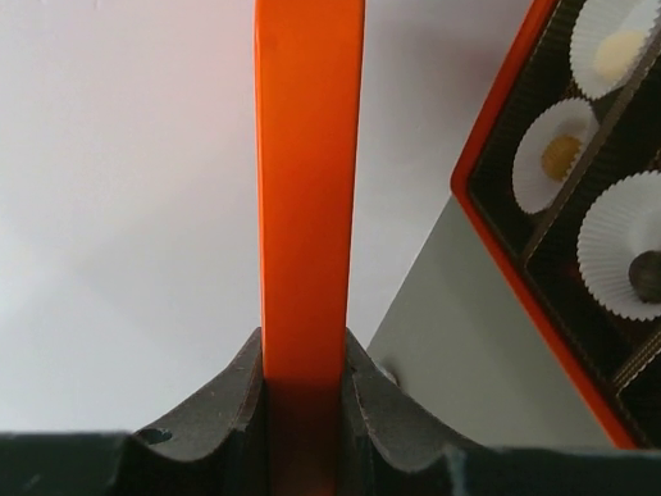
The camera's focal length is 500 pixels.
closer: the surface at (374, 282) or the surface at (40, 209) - The surface at (40, 209)
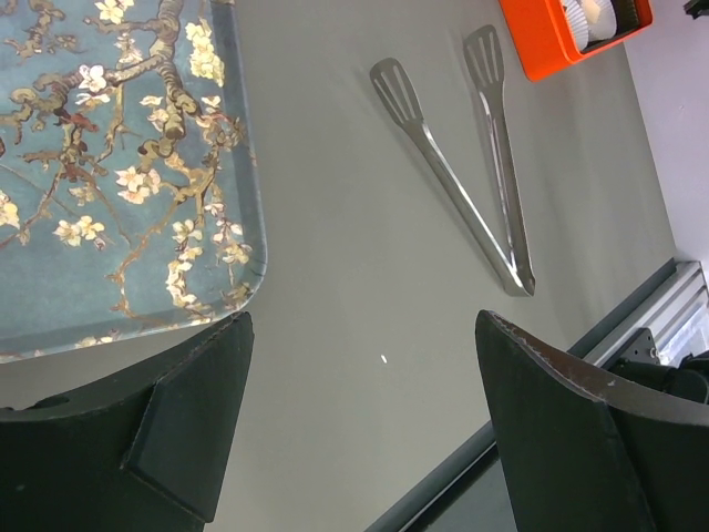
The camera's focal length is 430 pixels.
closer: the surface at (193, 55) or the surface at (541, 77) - The surface at (193, 55)
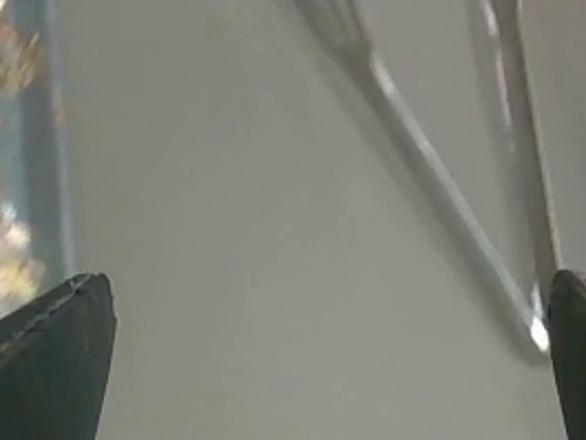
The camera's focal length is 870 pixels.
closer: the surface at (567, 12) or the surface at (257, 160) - The surface at (257, 160)
